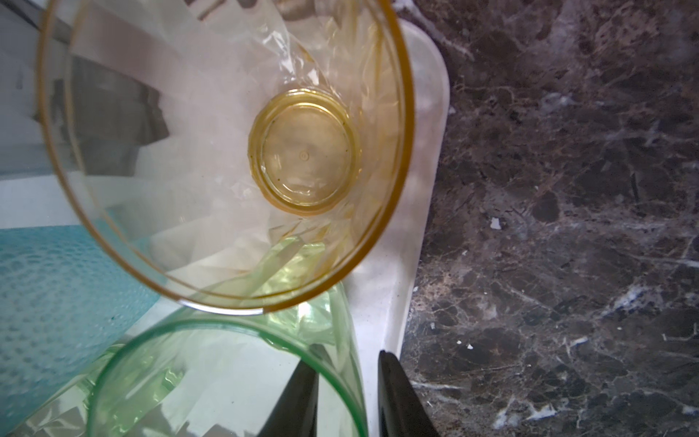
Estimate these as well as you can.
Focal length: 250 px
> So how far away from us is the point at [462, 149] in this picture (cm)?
Estimated at 14.2 cm.
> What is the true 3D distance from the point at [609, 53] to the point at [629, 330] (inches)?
It's about 6.2 in.
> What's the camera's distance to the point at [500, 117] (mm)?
Estimated at 138 mm.
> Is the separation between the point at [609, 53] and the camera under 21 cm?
Yep
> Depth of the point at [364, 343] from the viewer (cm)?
Approximately 16.4 cm.
